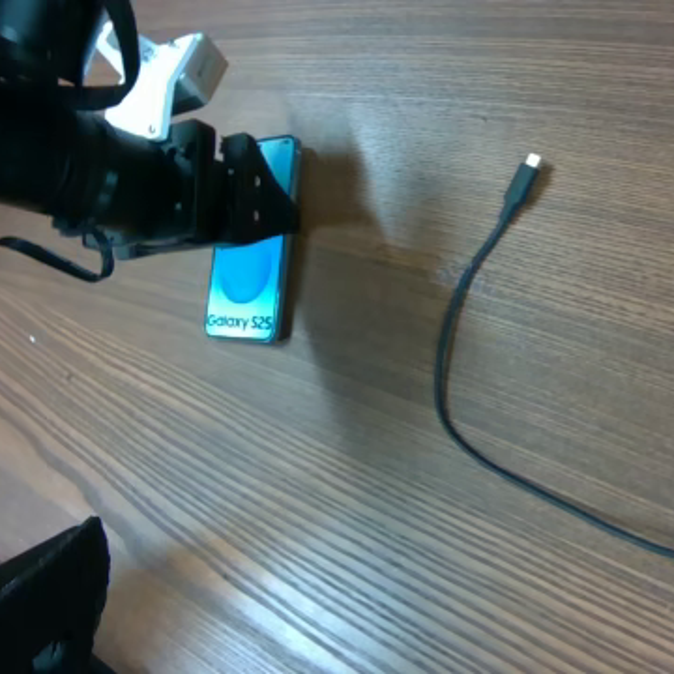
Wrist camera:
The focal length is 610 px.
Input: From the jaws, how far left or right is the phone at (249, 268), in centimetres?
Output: 10.7 centimeters left
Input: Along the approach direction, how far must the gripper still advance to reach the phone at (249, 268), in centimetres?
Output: 33.1 centimeters
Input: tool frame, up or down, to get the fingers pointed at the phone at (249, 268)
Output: down
